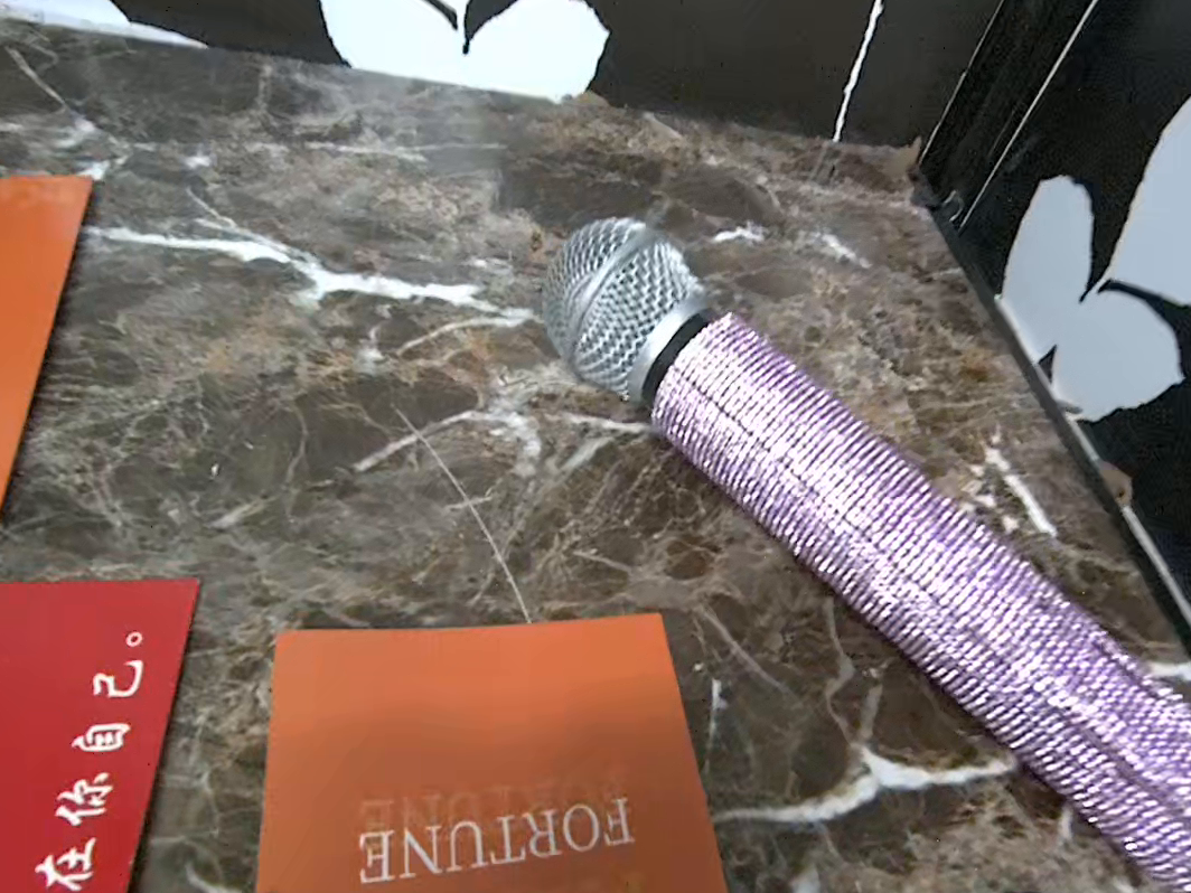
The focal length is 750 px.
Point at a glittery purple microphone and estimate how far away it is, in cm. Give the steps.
Location: (901, 538)
Opposite edges: (855, 612), (954, 500)
Apparent size = sqrt((954 - 855)^2 + (612 - 500)^2) = 149 px
True size: about 4.1 cm
Depth = focal length * true size / apparent size = 750 * 4.1 / 149 = 20.6 cm
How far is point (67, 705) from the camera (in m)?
0.168
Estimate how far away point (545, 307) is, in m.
0.267
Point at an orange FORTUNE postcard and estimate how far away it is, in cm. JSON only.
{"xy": [490, 862], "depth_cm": 16.9}
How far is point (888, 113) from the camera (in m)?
0.428
